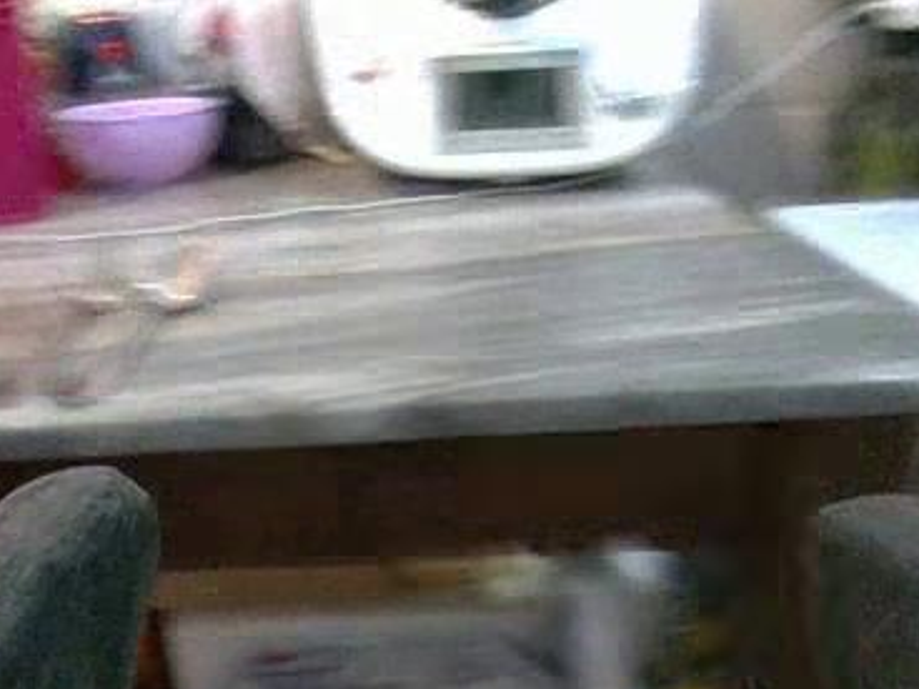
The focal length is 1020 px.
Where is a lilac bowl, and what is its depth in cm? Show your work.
Position in the image: (131, 144)
Endpoints: (63, 149), (218, 136)
Span in pixels = √((218 − 63)² + (149 − 136)²) = 156 px
Real span ≈ 13.4 cm
Depth = focal length × real span ÷ span in pixels = 1020 × 13.4 ÷ 156 = 87.6 cm
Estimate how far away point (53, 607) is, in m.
0.074
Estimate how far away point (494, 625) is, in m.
0.851
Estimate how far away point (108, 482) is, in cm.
9.5
